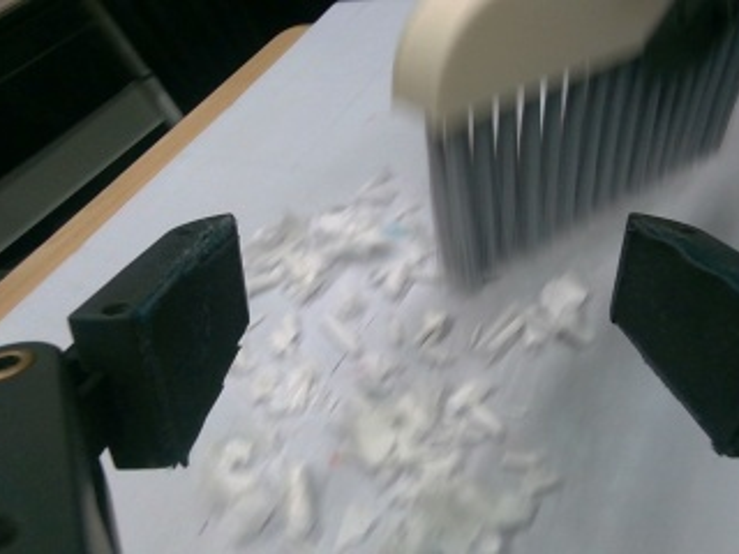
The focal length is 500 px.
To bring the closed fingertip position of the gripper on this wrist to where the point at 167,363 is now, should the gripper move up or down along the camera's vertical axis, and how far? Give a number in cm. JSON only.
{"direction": "down", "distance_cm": 1.7}

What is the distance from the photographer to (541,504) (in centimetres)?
17.8

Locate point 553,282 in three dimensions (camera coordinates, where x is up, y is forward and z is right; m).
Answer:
(-0.003, 0.239, 0.090)

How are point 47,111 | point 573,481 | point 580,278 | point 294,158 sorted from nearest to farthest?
1. point 573,481
2. point 580,278
3. point 294,158
4. point 47,111

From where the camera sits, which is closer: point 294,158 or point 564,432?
point 564,432

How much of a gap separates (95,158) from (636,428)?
1.783 m

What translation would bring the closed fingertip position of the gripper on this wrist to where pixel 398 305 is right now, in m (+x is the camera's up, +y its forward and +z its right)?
(-0.020, 0.156, 0.003)

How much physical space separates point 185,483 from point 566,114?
0.753ft

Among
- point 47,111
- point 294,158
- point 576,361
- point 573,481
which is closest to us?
point 573,481

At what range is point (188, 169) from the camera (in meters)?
0.448

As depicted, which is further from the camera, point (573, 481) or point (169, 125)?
point (169, 125)

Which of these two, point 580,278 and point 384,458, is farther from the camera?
point 580,278

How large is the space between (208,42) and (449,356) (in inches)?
68.93

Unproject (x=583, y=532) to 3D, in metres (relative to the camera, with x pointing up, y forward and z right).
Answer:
(-0.089, 0.168, 0.074)

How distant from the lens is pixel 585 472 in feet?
0.589

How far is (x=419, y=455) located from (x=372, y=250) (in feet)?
0.429

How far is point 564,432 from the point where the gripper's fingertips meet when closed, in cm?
12.5

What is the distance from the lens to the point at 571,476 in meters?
0.180

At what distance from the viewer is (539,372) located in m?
0.211

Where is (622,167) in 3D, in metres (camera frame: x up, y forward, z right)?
(0.048, 0.209, 0.110)

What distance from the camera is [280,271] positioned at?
0.315m

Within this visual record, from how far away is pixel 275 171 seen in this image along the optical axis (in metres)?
0.397

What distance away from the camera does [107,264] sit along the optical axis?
0.390 meters

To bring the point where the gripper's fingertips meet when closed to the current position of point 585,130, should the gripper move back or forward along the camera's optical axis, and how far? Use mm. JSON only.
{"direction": "forward", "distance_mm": 81}

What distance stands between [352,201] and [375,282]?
3.12 inches

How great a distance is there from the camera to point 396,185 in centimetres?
33.2
